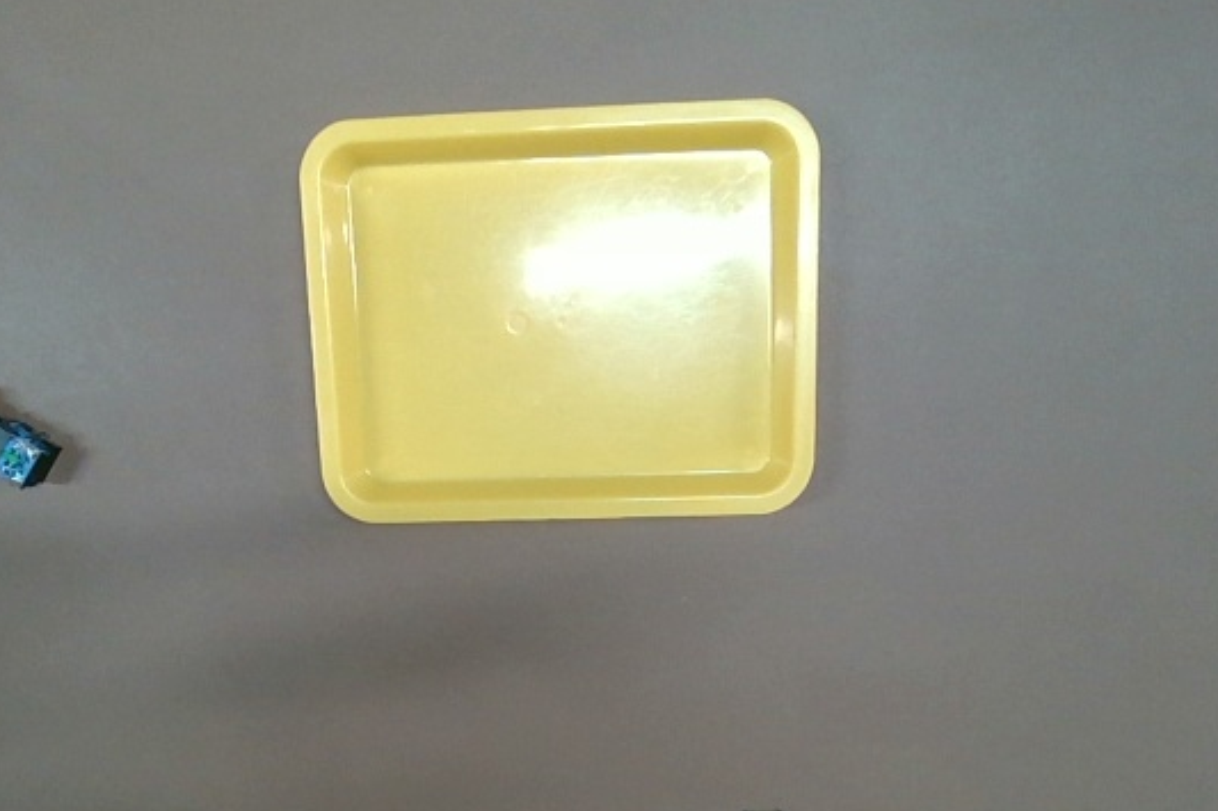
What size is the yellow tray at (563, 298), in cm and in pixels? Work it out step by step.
Physical size ~ 33.3 cm
Edge pixels: (312, 317), (814, 305)
Size in the image = sqrt((814 - 312)**2 + (317 - 305)**2) = 502 px
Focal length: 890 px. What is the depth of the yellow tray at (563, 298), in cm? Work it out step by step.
Distance = focal length * physical size / size in the image = 890 * 33.3 / 502 = 59.0 cm
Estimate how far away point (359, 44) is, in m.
0.581
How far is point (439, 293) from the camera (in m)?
0.606
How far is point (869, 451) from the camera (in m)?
0.609
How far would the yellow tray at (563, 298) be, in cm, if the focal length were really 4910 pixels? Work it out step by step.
Distance = focal length * physical size / size in the image = 4910 * 33.3 / 502 = 325.7 cm
